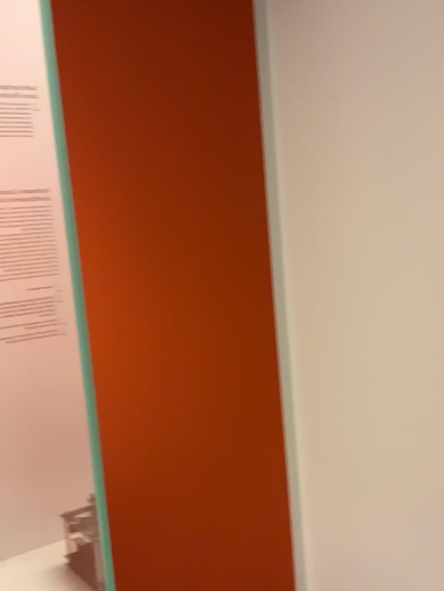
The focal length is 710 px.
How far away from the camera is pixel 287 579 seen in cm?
151

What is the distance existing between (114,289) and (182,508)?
0.45 metres

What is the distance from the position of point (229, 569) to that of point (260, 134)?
0.88 metres

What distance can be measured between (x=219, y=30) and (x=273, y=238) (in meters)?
0.41

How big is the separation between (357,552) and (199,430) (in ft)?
1.28

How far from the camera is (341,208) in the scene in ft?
4.25

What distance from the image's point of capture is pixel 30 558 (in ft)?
3.90

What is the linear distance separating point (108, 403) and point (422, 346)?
1.79 feet

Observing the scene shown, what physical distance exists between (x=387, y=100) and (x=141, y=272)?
51cm

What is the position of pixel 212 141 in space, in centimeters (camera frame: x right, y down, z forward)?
(-2, -29, 136)

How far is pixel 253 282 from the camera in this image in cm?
144

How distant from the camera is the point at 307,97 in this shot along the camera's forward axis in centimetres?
133

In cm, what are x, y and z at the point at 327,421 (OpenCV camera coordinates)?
(21, 25, 140)

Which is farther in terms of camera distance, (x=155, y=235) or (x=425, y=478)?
(x=155, y=235)

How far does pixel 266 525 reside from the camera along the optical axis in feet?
4.85

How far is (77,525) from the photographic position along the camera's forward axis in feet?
4.04

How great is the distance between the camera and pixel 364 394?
131 centimetres

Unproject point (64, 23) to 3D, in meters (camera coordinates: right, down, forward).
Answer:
(-0.26, -0.45, 1.19)

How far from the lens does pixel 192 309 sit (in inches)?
53.4
